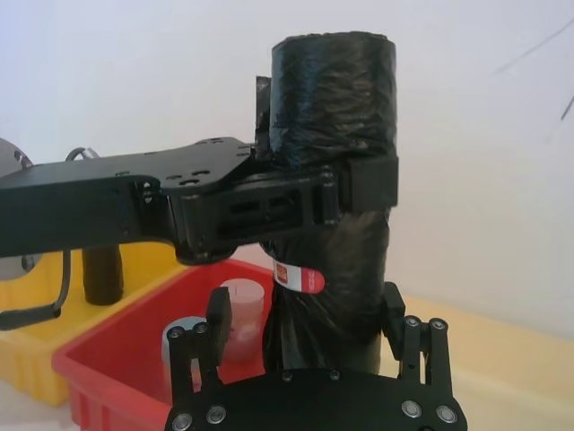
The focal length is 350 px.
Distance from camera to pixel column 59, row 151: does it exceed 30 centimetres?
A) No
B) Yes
B
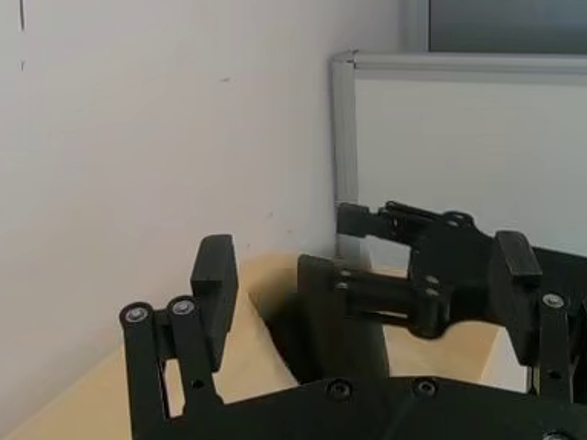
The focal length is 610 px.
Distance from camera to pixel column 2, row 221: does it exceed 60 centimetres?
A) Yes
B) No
B
